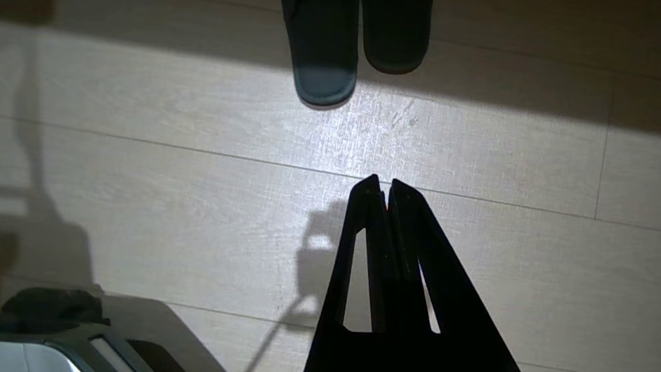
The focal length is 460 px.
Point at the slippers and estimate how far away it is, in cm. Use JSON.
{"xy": [324, 32], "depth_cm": 56.3}
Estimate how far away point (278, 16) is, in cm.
58.9
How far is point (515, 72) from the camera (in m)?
0.59
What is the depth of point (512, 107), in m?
0.58
